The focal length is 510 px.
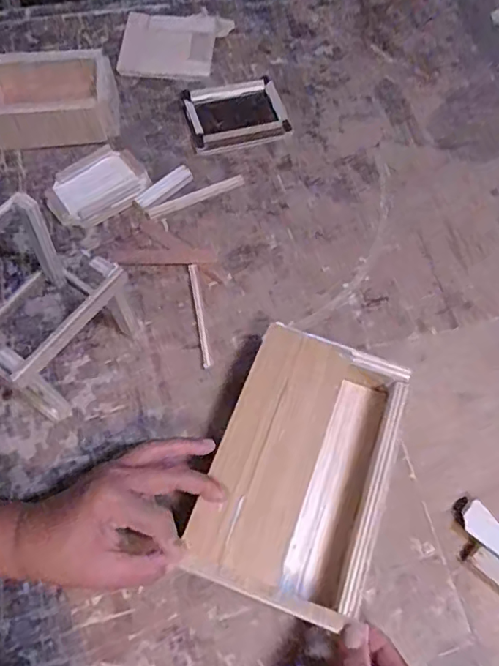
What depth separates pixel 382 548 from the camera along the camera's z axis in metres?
0.444

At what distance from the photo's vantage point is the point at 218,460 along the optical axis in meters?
0.411

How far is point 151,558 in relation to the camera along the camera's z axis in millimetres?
366

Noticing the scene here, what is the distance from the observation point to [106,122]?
1.957 ft

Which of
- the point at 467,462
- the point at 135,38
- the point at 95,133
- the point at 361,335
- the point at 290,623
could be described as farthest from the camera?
the point at 135,38

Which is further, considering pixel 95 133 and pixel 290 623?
pixel 95 133

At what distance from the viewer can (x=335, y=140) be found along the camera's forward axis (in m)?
0.620

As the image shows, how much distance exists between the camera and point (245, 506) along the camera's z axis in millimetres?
400

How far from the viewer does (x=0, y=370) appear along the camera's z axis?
0.492 m

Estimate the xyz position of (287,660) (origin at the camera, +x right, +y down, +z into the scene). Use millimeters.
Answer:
(30, 260, 407)

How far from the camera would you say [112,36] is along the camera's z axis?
0.693m

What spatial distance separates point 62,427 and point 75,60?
422 millimetres

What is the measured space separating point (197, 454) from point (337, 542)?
0.145 m

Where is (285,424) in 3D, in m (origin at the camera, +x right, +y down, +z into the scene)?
(0.030, 0.076, 0.429)

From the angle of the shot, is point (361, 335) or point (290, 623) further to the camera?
point (361, 335)

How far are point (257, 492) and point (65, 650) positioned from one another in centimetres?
19.7

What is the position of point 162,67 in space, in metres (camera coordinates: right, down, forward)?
(-0.113, -0.342, 0.661)

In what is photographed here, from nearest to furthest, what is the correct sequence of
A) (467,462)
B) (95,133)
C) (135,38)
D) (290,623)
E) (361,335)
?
(290,623) → (467,462) → (361,335) → (95,133) → (135,38)

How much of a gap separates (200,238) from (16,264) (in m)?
0.196

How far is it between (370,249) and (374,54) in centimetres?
30.5

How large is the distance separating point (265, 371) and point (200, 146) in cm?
31.2

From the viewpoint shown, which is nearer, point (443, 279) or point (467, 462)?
point (467, 462)

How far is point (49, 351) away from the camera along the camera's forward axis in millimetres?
385
